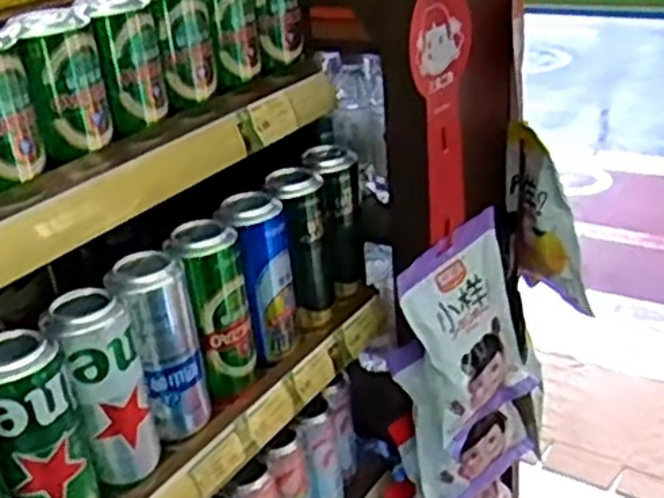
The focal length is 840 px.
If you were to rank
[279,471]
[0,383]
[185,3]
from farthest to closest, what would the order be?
[279,471] → [185,3] → [0,383]

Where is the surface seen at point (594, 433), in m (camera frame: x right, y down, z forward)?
(0.684, 0.481, 2.192)

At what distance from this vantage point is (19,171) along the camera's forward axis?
58.5 cm

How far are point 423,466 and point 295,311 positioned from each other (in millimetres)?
270

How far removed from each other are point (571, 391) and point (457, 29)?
170.6 cm

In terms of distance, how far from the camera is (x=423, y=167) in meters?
0.844

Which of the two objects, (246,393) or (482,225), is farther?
(482,225)

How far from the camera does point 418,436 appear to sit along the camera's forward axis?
94.1cm

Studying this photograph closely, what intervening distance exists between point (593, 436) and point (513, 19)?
1.538m

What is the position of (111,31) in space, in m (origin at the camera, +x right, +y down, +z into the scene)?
(-0.169, -0.166, 0.643)

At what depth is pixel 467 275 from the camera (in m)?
0.910

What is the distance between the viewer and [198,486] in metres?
0.717

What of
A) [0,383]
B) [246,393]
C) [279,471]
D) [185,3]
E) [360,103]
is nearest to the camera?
[0,383]

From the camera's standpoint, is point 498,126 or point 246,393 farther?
point 498,126

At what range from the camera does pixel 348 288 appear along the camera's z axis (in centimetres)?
90.7

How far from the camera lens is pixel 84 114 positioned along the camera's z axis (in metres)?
0.622

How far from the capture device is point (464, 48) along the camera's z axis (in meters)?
0.842

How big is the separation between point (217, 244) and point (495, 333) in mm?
374

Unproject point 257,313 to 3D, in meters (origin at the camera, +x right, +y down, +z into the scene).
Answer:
(-0.069, 0.060, 0.779)

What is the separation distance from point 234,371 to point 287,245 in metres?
0.126

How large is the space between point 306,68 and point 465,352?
1.137 ft

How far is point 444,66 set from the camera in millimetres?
805

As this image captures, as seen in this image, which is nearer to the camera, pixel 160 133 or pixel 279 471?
pixel 160 133
